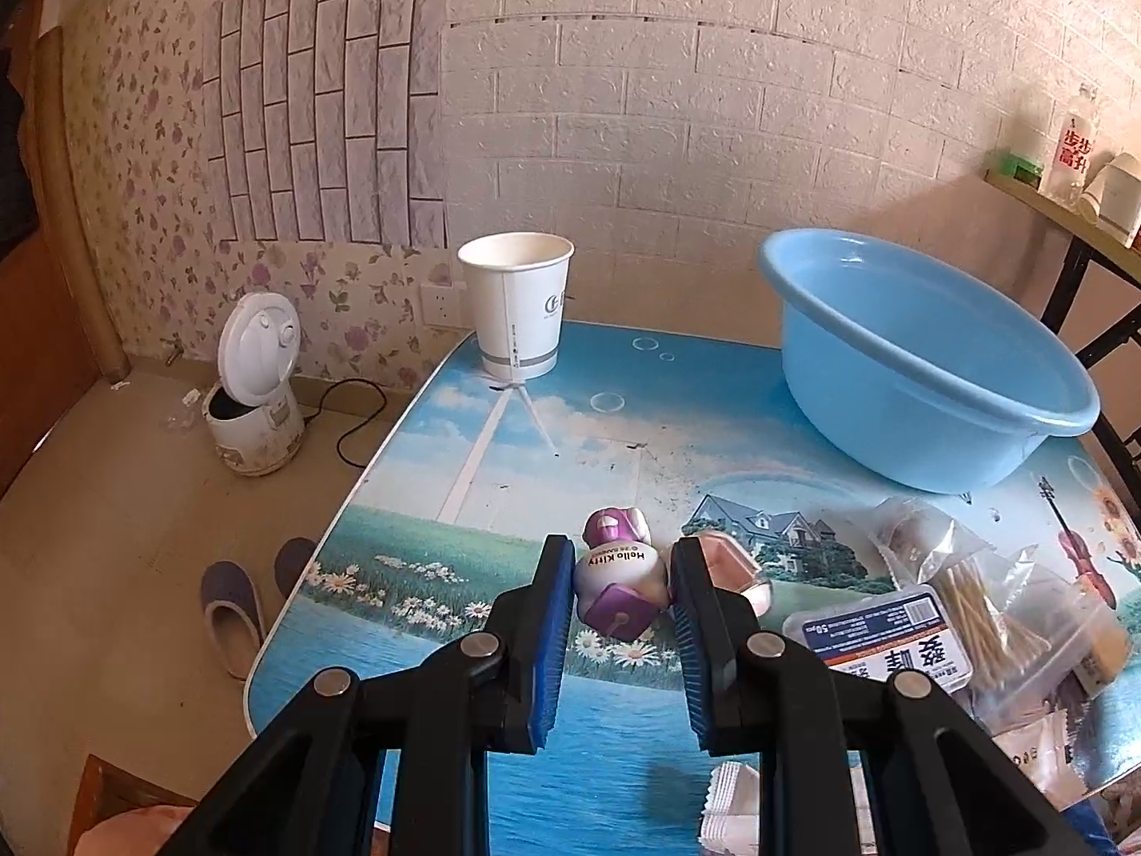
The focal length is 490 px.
[INFO] point-to-point distance the white paper cup seen at column 515, row 274–the slipper seen at column 293, row 556 (cm): 78
[INFO] the white paper cup seen at column 515, row 274 est. width (cm): 6
[INFO] estimated 3D distance, the small rounded Hello Kitty bottle seen at column 622, row 589 to the smooth light-blue plastic basin seen at column 915, row 365 (cm): 17
